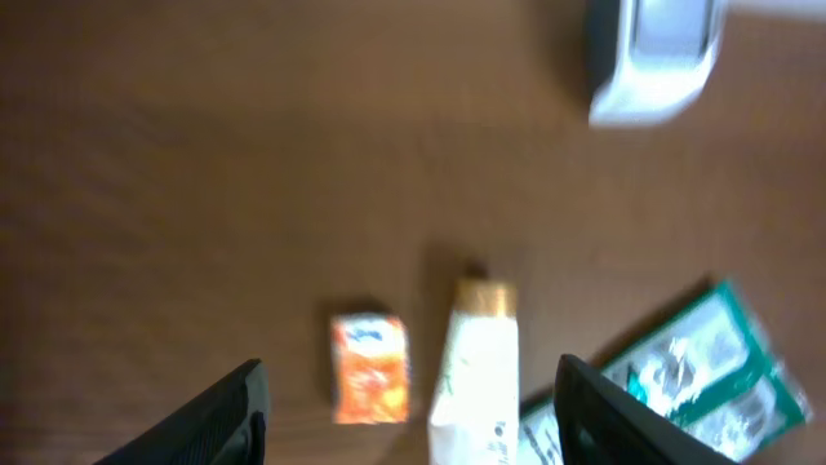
Relative to the TCP, is the pale green packet at (701,370) off to the right? Return a boolean.

True

Depth estimate for the pale green packet at (701,370), please. In cm, please.

36 cm

